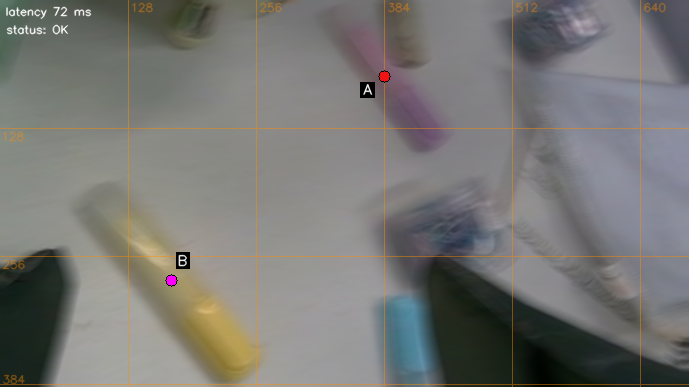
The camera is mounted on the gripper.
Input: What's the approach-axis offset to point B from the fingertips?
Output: 8.8 cm
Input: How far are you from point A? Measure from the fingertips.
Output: 32.1 cm
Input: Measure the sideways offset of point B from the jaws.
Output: left by 4.2 cm
